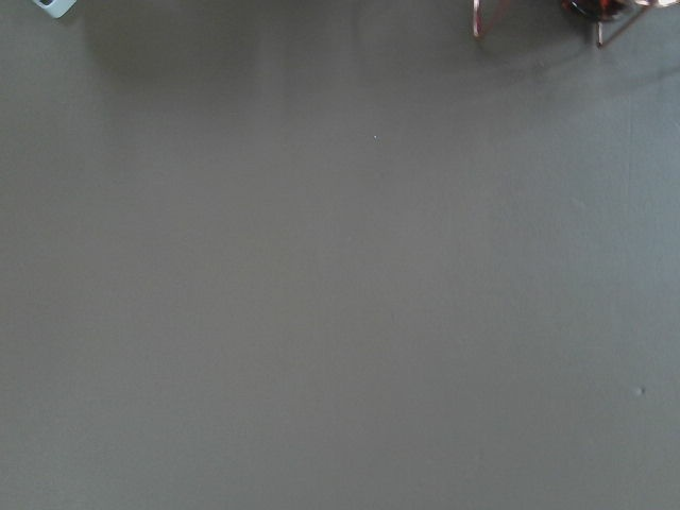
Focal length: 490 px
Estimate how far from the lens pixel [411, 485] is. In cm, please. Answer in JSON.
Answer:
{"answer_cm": 35.0}
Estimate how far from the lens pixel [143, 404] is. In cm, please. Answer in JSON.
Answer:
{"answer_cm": 34.6}
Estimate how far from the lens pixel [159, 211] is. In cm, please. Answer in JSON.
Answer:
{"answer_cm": 35.2}
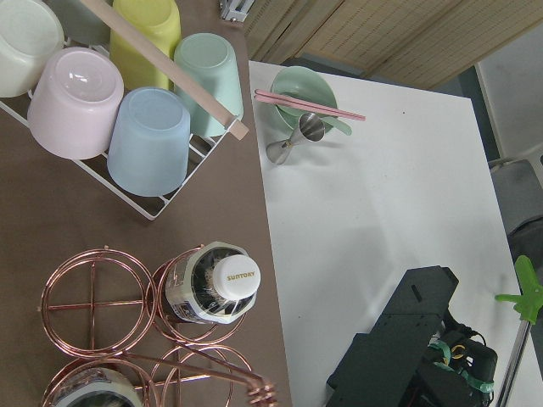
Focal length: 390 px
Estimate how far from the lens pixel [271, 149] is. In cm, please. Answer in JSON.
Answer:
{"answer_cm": 67.6}
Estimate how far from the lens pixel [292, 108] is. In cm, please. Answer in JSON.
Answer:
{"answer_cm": 69.6}
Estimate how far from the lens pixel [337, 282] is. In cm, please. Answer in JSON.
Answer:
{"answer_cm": 68.8}
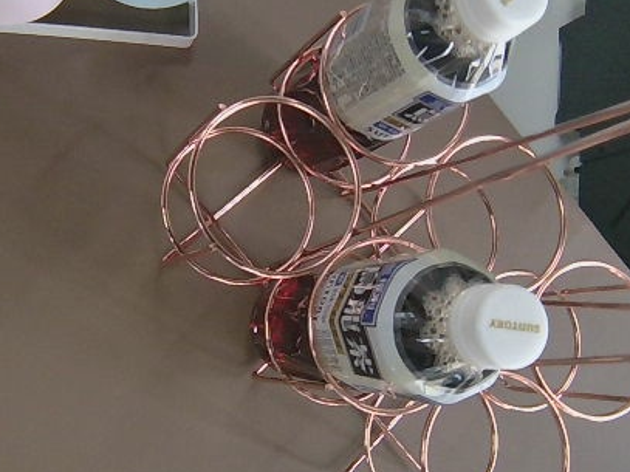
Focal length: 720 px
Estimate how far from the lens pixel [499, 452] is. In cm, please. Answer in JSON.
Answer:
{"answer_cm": 50.8}
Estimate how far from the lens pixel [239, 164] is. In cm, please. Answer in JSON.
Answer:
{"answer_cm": 45.6}
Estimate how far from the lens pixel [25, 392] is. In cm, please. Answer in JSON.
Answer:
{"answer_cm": 38.7}
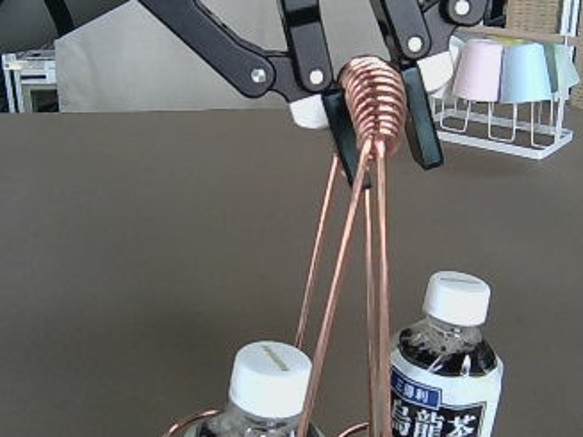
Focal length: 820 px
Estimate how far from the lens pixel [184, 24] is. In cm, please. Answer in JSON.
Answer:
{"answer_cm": 27.0}
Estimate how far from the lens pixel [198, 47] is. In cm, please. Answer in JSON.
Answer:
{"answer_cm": 27.2}
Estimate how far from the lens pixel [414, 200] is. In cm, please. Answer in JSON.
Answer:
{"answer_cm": 108.3}
